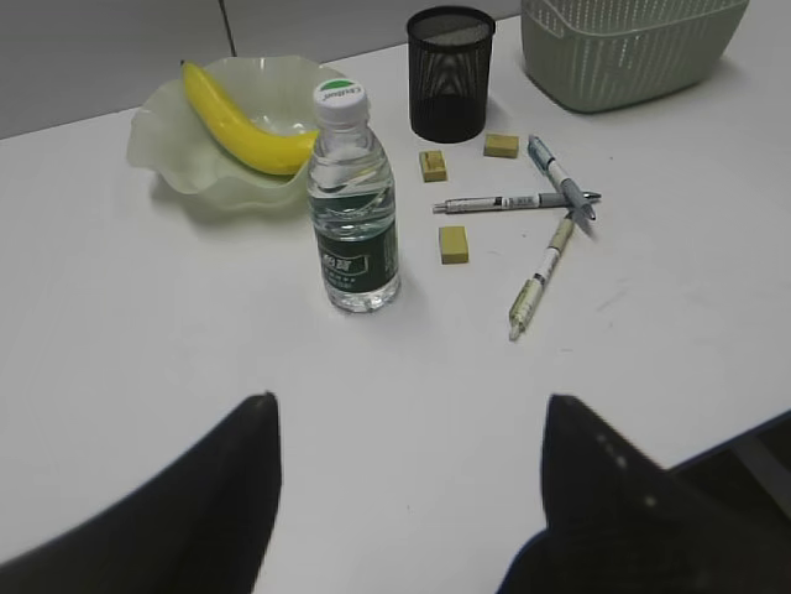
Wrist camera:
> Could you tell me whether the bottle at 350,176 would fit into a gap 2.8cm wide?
no
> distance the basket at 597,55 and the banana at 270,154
31.4cm
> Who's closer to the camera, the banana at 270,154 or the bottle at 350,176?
the bottle
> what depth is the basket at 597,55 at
56.4cm
